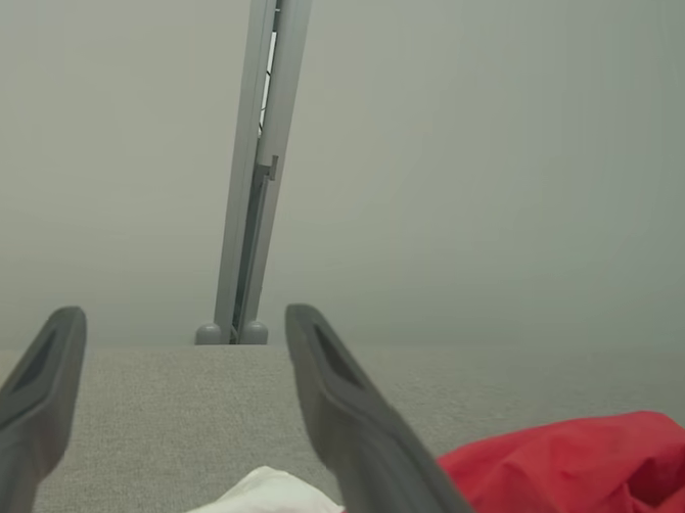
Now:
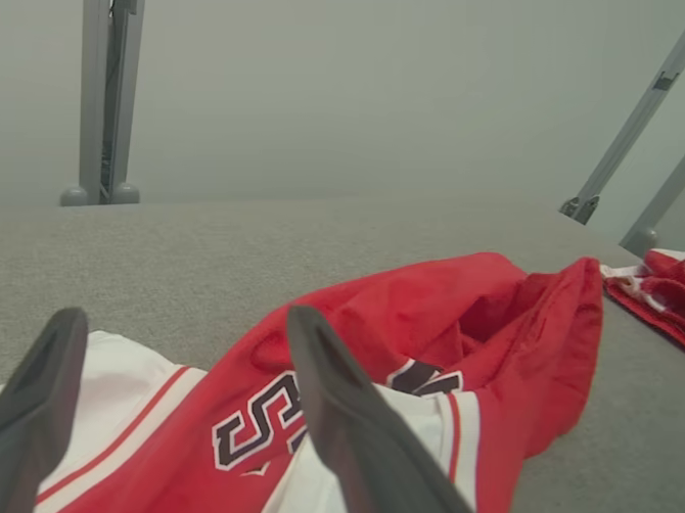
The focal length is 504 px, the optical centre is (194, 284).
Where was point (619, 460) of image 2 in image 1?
out of view
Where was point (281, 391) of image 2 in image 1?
out of view
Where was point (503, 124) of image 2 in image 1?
[647, 270]
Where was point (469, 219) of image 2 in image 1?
[622, 372]
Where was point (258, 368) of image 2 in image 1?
out of view
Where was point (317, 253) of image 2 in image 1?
[462, 403]
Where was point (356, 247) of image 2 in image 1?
[501, 399]
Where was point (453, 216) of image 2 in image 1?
[603, 369]
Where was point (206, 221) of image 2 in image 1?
hidden
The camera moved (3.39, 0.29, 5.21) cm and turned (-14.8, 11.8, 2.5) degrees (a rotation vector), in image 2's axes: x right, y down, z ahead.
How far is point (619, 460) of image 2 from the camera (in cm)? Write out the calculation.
In image 1: out of view, so can't triangulate
Estimated depth ~ 28.6 cm
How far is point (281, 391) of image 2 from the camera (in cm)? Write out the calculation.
In image 1: out of view, so can't triangulate
Estimated depth ~ 26.5 cm
